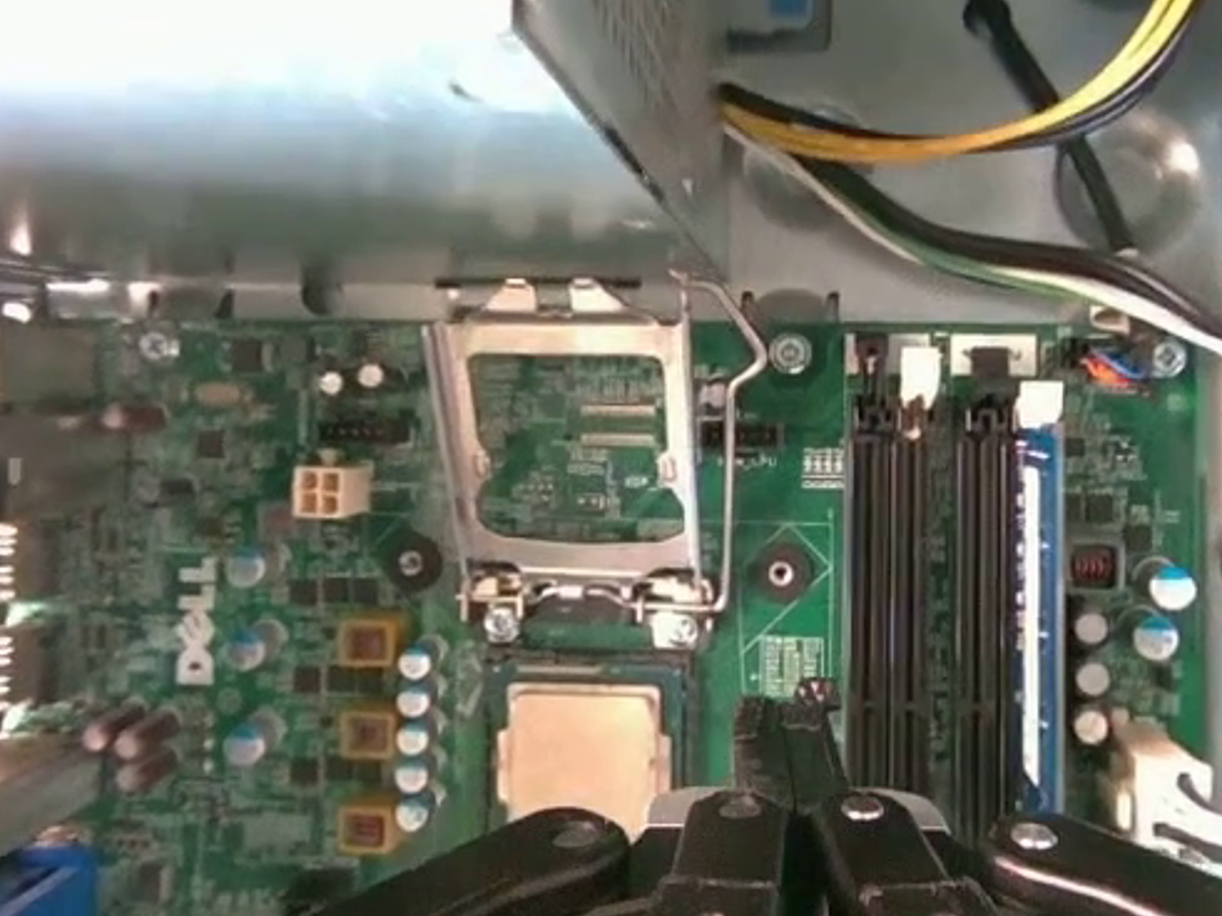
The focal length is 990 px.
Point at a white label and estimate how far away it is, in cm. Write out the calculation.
Position in the image: (195, 630)
Edges: (193, 686), (197, 564)
Size in the image = √((197 − 193)² + (686 − 564)²) = 122 px
Real size ≈ 2.5 cm
Depth = focal length × real size / size in the image = 990 × 2.5 / 122 = 20.3 cm
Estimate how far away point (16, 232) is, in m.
0.150
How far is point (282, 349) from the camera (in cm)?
20.3
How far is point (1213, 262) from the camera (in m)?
0.199
